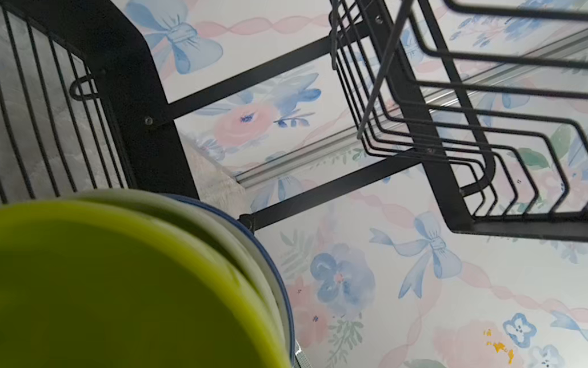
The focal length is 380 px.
What's the camera depth reading for the point at column 442, row 254? Answer in mm. Just the number.

807

Is the point at column 457, row 281 nearer than 1900 mm to the camera or not?

Yes

Camera distance of the point at column 20, row 153? Answer in mm. Just the number.

210

How far into the scene is the point at column 577, row 248, counting from the camera? Answer in mm. Just the number.

771

